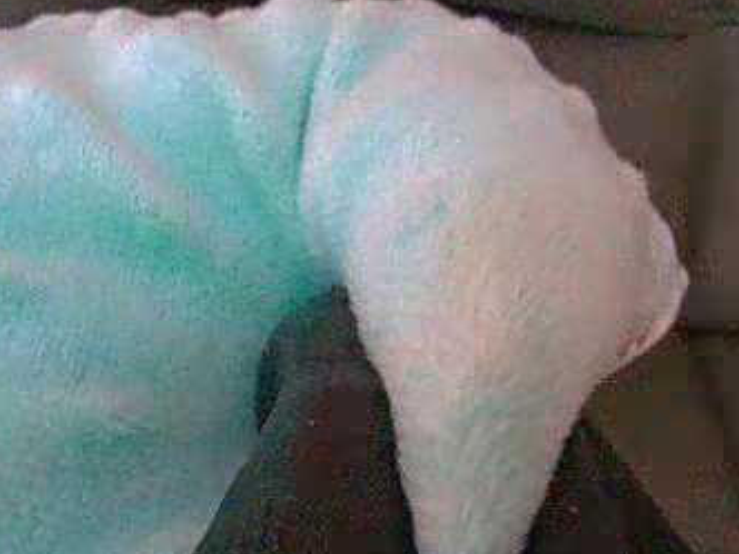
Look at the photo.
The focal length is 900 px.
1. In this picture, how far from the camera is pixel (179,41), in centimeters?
11.5 cm
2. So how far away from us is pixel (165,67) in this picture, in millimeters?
112 mm
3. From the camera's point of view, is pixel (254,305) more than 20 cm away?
no
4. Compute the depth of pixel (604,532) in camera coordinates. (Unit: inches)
2.5 in
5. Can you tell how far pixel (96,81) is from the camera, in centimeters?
11.2 cm
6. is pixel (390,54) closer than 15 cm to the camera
yes
